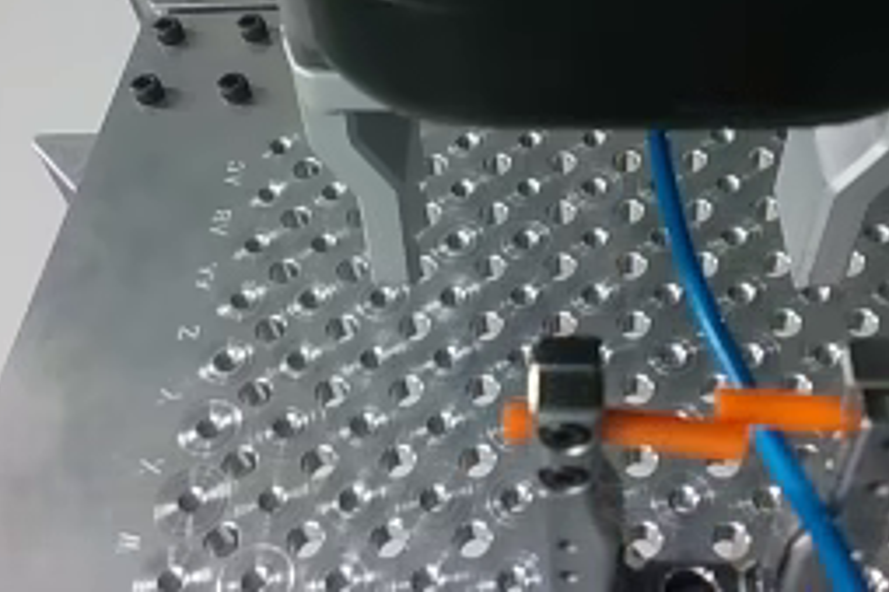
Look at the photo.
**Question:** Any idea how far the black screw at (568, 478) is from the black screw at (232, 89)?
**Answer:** About 28.6 cm.

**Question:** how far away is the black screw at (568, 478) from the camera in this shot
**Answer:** Approximately 9.0 cm.

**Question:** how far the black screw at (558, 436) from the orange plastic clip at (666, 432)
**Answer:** Looks like 0.9 cm.

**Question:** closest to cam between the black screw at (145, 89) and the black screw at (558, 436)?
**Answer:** The black screw at (558, 436), it seems.

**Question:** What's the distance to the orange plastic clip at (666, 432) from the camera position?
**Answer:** 8.6 cm.

